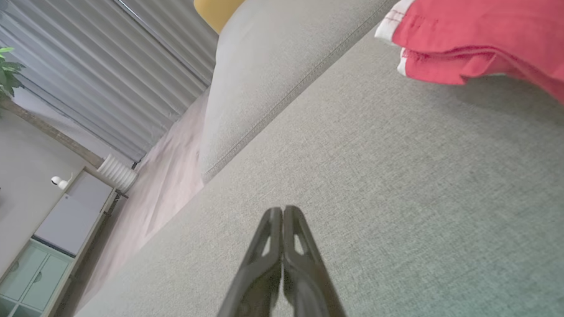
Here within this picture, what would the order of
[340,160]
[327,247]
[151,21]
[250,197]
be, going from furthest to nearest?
[151,21] → [250,197] → [340,160] → [327,247]

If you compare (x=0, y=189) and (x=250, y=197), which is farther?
(x=0, y=189)

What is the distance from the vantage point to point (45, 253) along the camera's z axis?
1.981 metres

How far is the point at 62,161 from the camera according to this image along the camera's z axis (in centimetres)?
303.8

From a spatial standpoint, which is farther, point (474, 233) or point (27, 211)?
point (27, 211)

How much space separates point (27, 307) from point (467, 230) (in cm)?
239.7

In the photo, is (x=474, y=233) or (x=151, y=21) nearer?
(x=474, y=233)

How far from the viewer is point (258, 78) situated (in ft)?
2.145

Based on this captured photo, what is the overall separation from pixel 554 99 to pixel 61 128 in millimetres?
4118

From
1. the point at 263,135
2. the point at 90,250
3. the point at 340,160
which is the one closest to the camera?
the point at 340,160

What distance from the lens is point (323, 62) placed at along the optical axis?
552mm

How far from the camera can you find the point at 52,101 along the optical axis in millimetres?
3516

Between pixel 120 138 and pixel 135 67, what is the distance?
905 mm

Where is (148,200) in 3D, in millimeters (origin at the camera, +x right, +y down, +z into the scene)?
(-1015, 319, 2298)

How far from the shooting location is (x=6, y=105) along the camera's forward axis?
2.857 meters

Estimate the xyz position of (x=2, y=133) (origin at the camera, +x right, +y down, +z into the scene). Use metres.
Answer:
(-2.537, -0.228, 2.732)

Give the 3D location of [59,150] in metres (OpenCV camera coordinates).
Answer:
(-2.261, -0.086, 3.087)

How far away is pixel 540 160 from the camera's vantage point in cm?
13.9

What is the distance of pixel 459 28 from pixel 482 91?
0.173 ft

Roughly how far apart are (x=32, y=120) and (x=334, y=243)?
3741 millimetres

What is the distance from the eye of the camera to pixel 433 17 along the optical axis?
178mm

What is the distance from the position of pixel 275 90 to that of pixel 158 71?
10.982 feet

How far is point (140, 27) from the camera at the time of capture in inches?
130.28
